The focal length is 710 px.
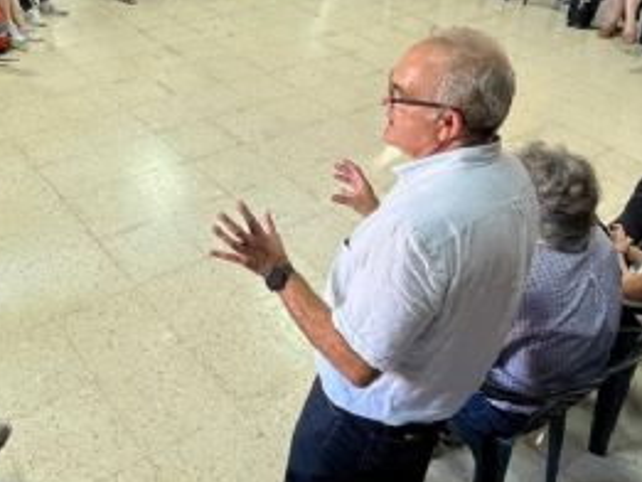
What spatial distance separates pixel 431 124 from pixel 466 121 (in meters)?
0.05

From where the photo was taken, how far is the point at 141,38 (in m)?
4.70

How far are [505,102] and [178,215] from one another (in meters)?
2.08

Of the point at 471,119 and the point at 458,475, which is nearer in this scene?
the point at 471,119

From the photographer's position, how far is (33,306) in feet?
8.22

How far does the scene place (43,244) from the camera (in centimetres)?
279

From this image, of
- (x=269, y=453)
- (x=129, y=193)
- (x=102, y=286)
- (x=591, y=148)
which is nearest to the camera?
(x=269, y=453)

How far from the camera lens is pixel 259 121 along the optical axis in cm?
387

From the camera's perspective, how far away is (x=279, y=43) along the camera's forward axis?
4.88 m

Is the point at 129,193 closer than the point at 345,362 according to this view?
No

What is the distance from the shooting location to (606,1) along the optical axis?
570cm

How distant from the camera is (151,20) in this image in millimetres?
5001

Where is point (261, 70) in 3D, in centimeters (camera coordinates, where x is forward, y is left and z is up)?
(446, 39, 110)

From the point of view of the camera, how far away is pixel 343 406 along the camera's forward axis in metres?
1.41

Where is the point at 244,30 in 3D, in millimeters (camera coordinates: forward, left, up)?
(5034, 562, 1535)

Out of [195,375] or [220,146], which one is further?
[220,146]

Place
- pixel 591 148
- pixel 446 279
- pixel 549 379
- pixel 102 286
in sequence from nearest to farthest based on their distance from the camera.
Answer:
pixel 446 279 → pixel 549 379 → pixel 102 286 → pixel 591 148

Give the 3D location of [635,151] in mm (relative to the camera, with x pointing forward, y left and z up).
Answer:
(4055, -1604, 500)

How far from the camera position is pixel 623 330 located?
6.47 feet

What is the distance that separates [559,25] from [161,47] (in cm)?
310

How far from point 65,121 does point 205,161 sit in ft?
2.81

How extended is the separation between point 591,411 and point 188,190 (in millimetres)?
1780

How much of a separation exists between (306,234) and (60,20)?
296 cm
